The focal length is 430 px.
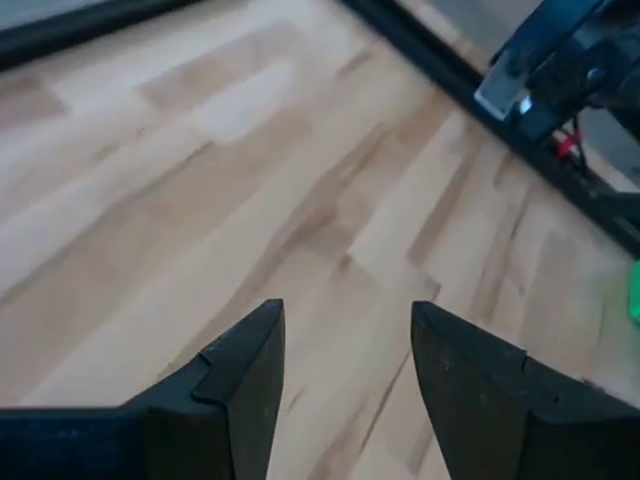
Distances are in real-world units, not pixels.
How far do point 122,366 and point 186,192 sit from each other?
0.436 feet

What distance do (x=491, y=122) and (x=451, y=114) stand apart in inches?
2.33

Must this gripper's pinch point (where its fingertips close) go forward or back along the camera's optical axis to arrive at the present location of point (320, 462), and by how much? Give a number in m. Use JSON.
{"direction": "forward", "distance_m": 0.158}

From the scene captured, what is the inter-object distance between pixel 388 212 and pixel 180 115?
203 millimetres

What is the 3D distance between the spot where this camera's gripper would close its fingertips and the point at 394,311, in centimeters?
25.1

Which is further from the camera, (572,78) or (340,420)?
(572,78)

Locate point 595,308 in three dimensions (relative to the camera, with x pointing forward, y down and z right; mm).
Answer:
(480, 76, 305)

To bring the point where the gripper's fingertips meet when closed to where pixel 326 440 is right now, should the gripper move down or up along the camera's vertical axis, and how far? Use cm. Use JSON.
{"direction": "down", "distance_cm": 10.9}

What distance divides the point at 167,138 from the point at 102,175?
0.062 metres

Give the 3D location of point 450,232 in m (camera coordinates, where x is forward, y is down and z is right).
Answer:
(0.434, -0.007, 0.129)

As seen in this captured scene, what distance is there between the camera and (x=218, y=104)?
37.9 cm

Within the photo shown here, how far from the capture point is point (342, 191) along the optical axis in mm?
395

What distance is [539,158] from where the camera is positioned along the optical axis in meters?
0.563

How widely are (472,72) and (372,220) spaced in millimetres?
331

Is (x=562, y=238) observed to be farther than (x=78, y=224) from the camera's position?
Yes

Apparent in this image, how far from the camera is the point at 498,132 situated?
0.568m

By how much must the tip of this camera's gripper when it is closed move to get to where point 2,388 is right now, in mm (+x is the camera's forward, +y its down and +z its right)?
(105, 56, -171)

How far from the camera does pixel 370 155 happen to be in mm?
438

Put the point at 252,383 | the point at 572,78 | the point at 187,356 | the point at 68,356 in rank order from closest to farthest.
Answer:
the point at 252,383 < the point at 68,356 < the point at 187,356 < the point at 572,78

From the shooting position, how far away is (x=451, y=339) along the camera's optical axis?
0.083m

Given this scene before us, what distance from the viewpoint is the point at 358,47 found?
527mm

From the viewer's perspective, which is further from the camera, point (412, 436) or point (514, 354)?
point (412, 436)

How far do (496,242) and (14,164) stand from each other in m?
0.431

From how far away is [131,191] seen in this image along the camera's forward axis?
30.1 cm

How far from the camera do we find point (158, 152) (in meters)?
0.327

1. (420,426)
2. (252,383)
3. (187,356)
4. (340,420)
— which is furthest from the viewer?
(420,426)

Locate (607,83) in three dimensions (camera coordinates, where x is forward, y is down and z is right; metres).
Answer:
(0.475, -0.171, 0.313)
